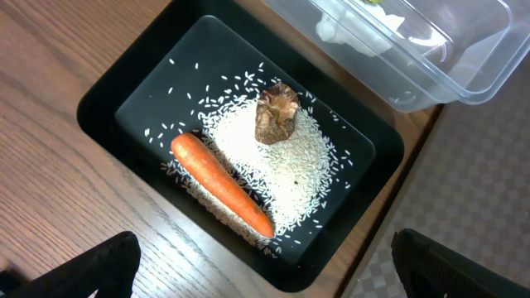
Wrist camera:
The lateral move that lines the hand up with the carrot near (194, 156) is 6.8 centimetres to the left.
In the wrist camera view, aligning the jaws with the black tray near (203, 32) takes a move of 7.0 centimetres to the left and 5.8 centimetres up.
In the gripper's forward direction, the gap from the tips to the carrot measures 15.3 centimetres.
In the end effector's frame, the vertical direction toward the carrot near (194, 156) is down.
